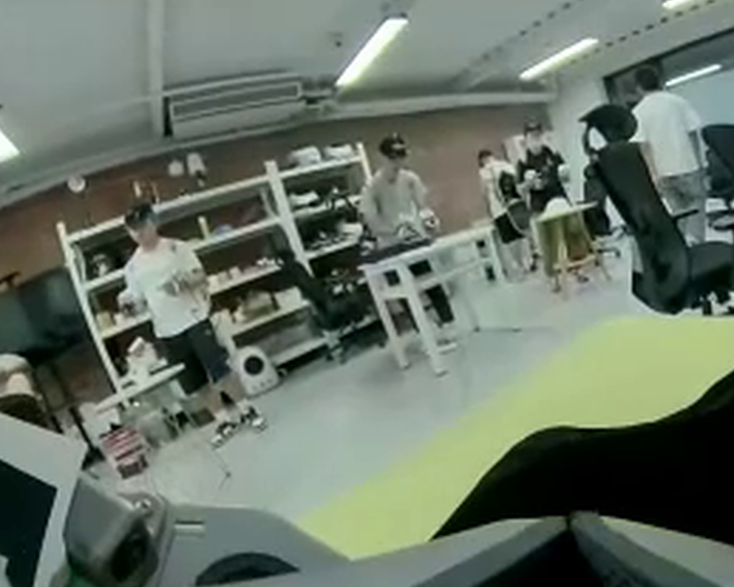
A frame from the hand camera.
Question: I'd like the distance from the camera to pixel column 406, row 12. Use meters. Reply in plain English.
Answer: The depth is 3.51 metres.

Question: How far into the scene is pixel column 437, row 384, counting from the camera? Use meters. Reply in plain English.
Answer: Estimated at 2.80 metres.

Question: From pixel column 562, row 319, how far is pixel column 488, row 26? Use meters. Reply in plain English.
Answer: Around 3.48 metres, point to point.

Question: Looking at this photo, is pixel column 338, row 389 farther from the camera than pixel column 341, row 185? Yes or no?
Answer: No.

Question: Find the depth of pixel column 457, row 361. Use meters. Reply in plain English.
Answer: I'd estimate 3.04 metres.

Question: Guess how far pixel column 488, row 26 is from the lens. Use meters. Reply in plain English.
Answer: Somewhere near 4.32 metres.

Question: What's the depth to pixel column 562, row 319? Use meters. Reply in plain English.
Answer: Roughly 2.91 metres.

